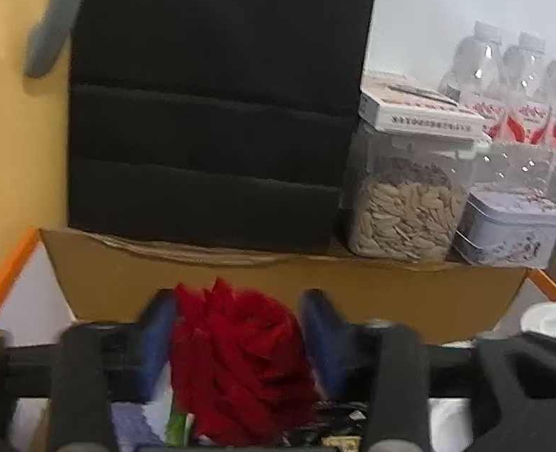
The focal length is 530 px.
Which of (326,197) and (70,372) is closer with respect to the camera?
(70,372)

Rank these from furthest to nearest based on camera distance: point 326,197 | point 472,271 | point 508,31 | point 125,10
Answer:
point 508,31 > point 326,197 > point 125,10 > point 472,271

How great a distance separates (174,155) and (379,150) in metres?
0.170

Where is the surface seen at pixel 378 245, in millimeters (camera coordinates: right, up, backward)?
(91, -18, -475)

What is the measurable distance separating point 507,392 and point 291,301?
0.810 feet

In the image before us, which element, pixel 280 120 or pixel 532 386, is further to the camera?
pixel 280 120

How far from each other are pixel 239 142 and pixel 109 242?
6.63 inches

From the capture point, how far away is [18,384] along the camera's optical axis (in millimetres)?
91

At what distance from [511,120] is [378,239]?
208 mm

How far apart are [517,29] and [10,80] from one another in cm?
52.5

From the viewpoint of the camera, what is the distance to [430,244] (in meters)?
0.476

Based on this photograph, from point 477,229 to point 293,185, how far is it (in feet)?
0.615

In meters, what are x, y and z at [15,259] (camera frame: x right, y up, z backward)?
(-0.133, -0.020, -0.248)

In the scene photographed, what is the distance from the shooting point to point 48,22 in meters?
0.239

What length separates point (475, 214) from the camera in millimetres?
490

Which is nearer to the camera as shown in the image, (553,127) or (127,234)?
(127,234)

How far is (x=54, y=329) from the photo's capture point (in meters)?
0.285

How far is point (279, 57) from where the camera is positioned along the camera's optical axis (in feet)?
1.327

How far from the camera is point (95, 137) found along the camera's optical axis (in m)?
0.412

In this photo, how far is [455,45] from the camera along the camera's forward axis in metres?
0.536

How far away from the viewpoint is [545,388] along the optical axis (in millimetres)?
84

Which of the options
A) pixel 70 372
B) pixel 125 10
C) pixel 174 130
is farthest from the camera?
pixel 174 130

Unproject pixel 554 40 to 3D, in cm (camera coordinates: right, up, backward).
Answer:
(33.4, 21.0, -54.5)
